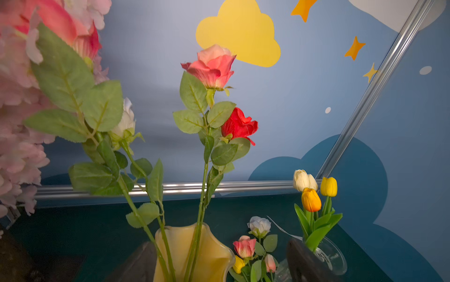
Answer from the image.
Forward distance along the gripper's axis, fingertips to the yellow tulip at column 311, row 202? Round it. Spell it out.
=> six inches
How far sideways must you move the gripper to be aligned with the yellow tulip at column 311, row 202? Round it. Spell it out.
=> right: seven inches
